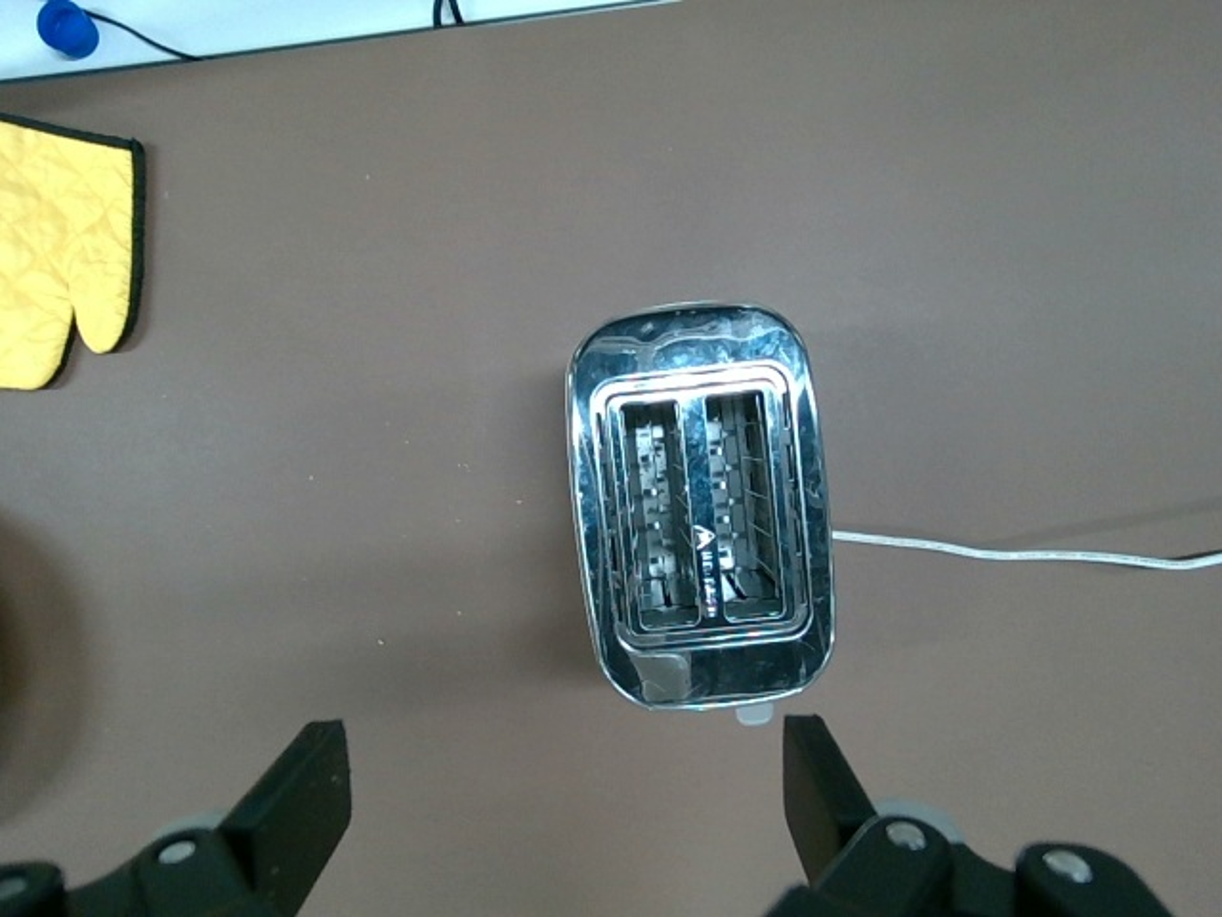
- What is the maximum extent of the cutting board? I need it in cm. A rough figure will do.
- I can't tell, because I don't see any cutting board.
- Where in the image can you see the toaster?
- (703, 501)
